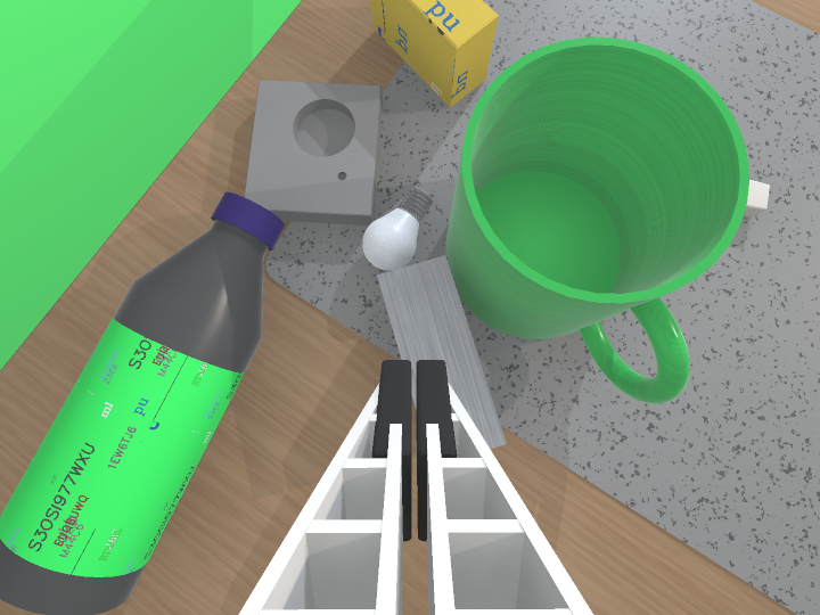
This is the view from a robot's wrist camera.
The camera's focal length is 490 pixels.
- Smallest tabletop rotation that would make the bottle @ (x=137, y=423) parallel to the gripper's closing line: 65 deg
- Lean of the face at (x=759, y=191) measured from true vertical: 88 deg
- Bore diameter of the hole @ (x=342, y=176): 0.005m
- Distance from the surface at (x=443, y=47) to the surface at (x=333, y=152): 0.075m
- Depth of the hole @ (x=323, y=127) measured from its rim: 0.009m
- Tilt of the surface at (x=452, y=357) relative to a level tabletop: 0 deg
